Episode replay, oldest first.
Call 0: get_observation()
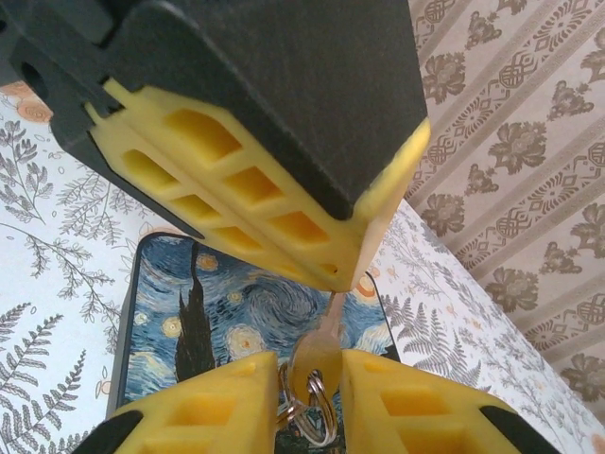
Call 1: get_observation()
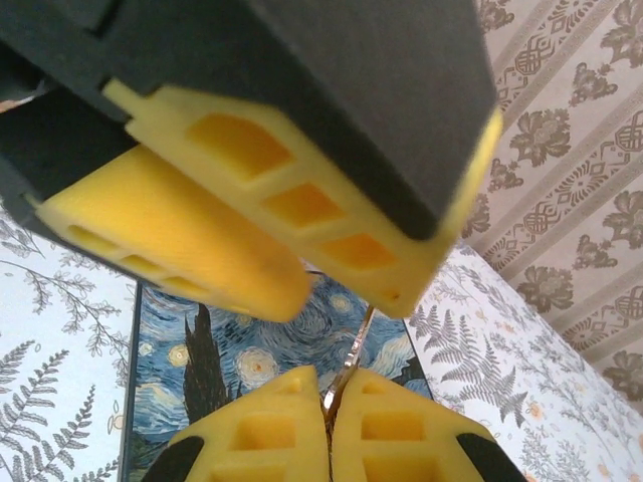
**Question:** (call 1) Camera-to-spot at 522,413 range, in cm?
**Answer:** 37.6

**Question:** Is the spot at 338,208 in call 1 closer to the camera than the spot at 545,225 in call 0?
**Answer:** yes

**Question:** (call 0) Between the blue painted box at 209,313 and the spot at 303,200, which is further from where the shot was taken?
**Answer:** blue painted box at 209,313

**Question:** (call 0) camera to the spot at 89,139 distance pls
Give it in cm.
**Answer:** 6.4

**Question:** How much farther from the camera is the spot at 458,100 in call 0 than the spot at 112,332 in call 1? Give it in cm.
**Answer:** 24.9

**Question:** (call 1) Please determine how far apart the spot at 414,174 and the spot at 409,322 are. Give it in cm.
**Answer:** 36.8

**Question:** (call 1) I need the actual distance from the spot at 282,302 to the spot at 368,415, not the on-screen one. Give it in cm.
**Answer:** 3.7

